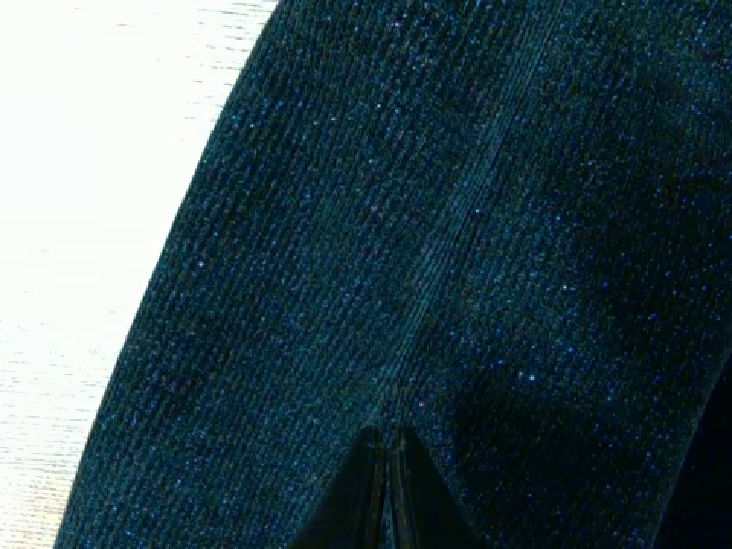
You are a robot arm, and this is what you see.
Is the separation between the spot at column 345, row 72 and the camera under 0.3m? Yes
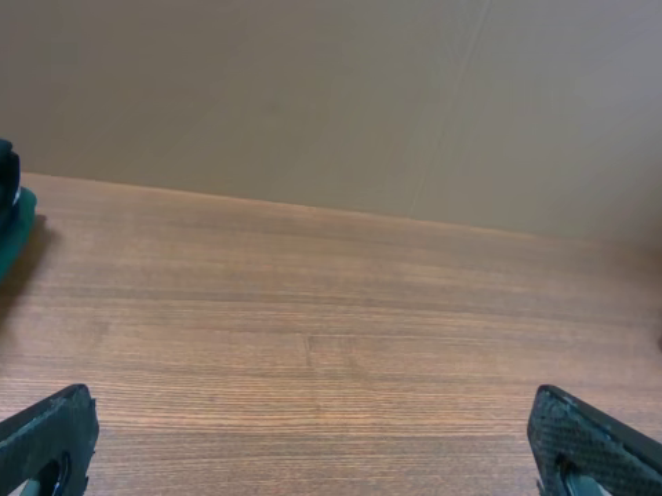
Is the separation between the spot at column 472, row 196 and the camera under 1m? Yes
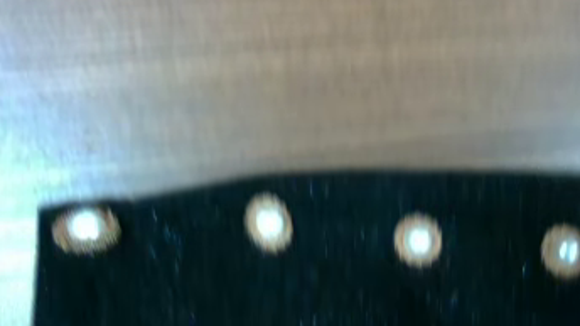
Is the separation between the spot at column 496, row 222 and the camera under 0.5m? Yes
